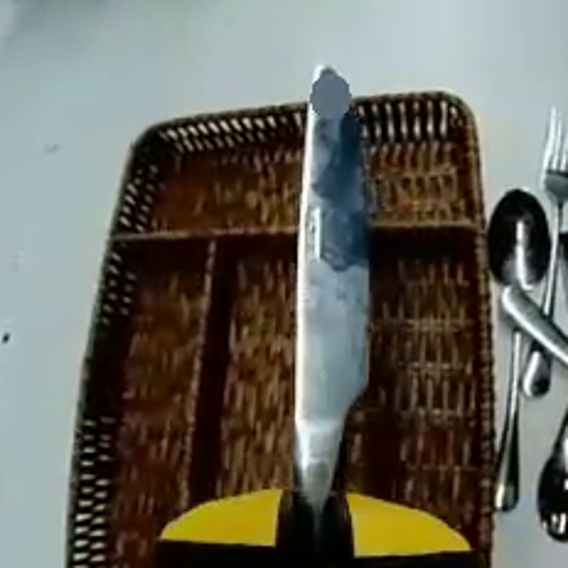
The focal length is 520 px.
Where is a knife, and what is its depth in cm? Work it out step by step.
Position in the image: (328, 281)
Opposite edges: (296, 290), (369, 292)
Span in the image = sqrt((369 - 296)^2 + (292 - 290)^2) = 73 px
Actual span: about 1.9 cm
Distance from the camera = focal length * actual span / span in the image = 520 * 1.9 / 73 = 13.5 cm
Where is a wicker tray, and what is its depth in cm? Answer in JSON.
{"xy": [153, 367], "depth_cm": 35.6}
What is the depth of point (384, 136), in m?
0.38
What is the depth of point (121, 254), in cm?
35.9
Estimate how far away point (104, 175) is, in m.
0.45
